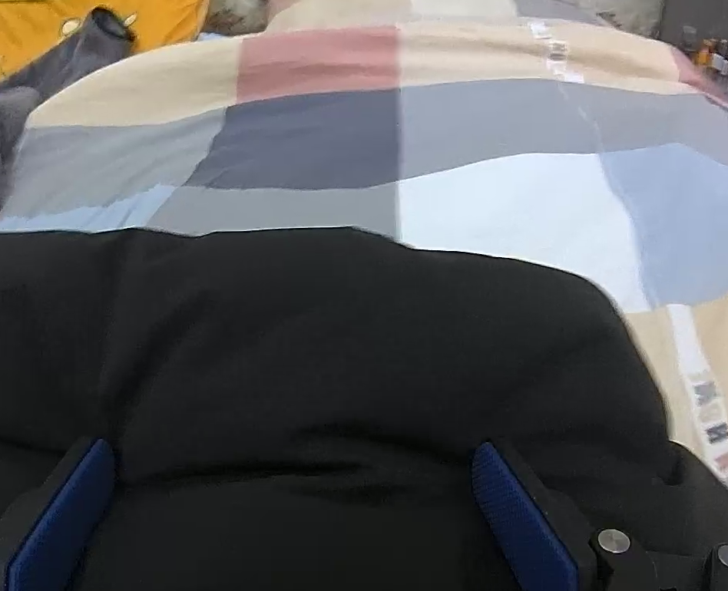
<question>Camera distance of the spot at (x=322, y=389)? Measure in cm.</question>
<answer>About 11 centimeters.</answer>
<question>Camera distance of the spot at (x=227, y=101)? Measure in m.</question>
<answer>About 0.47 meters.</answer>
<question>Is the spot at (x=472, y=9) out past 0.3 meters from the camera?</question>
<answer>Yep.</answer>
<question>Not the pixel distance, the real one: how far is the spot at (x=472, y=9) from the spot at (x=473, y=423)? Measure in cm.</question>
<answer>About 67 centimeters.</answer>
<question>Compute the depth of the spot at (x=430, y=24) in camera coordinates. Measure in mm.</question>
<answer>About 549 millimeters.</answer>
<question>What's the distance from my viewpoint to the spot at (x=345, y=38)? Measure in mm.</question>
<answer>About 512 millimeters.</answer>
